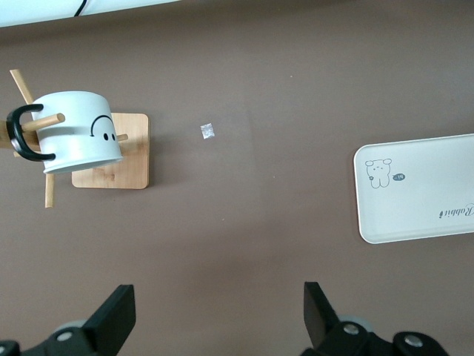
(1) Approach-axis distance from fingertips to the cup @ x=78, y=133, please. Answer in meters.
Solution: around 0.181 metres
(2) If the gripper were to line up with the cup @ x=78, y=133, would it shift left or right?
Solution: left
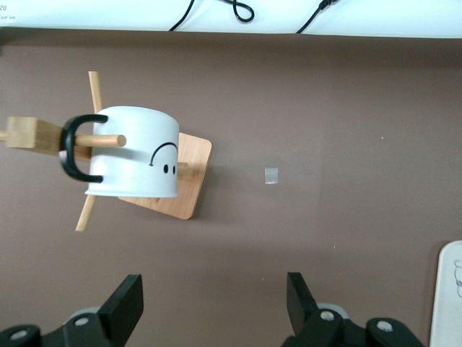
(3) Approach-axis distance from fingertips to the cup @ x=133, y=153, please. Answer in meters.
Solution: around 0.109 metres
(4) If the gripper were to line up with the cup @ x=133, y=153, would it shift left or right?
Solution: left
